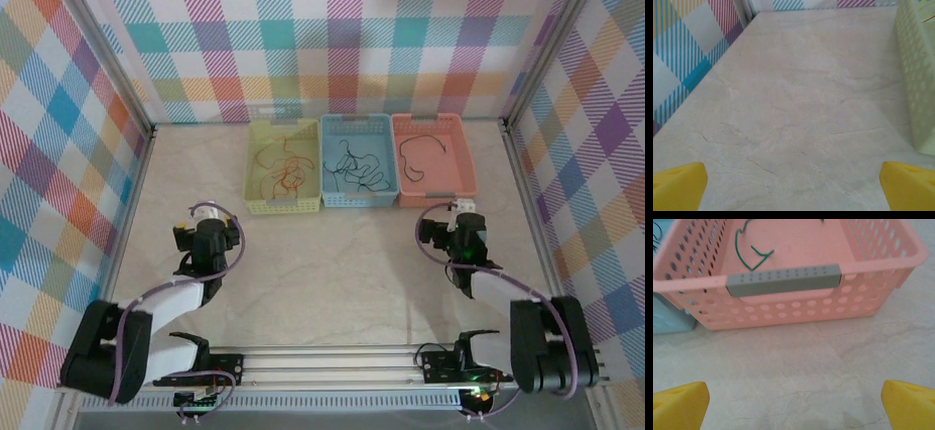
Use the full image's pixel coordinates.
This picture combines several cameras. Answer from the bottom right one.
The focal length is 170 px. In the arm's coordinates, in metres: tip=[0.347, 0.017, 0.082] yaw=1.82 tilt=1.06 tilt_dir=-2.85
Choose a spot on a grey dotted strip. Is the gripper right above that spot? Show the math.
Grey dotted strip: at (784, 279)
Where the gripper would land: (800, 409)
Error right in the image ≈ -0.005 m
Error up in the image ≈ 0.068 m
Image right, in the arm's axes = (cos(yaw), sin(yaw)) = (cos(1.82), sin(1.82)) = (-0.247, 0.969)
Image up, in the arm's axes = (-sin(yaw), cos(yaw)) = (-0.969, -0.247)
Move = error right × image right + error up × image up = -0.005 × (-0.247, 0.969) + 0.068 × (-0.969, -0.247) = (-0.065, -0.022) m
Goal = tip + move = (0.347, 0.017) + (-0.065, -0.022) = (0.282, -0.005) m
Distance to move = √((-0.065)² + (-0.022)²) = 0.069 m
Lined up (within 0.02 m)? 0.069 ≥ 0.02, so no
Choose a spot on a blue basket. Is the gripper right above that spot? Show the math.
Blue basket: at (670, 322)
Where the gripper would land: (800, 409)
Error right in the image ≈ -0.131 m
Error up in the image ≈ 0.080 m
Image right, in the arm's axes = (cos(yaw), sin(yaw)) = (cos(1.82), sin(1.82)) = (-0.247, 0.969)
Image up, in the arm's axes = (-sin(yaw), cos(yaw)) = (-0.969, -0.247)
Move = error right × image right + error up × image up = -0.131 × (-0.247, 0.969) + 0.080 × (-0.969, -0.247) = (-0.045, -0.147) m
Goal = tip + move = (0.347, 0.017) + (-0.045, -0.147) = (0.302, -0.130) m
Distance to move = √((-0.045)² + (-0.147)²) = 0.154 m
Lined up (within 0.02 m)? 0.154 ≥ 0.02, so no
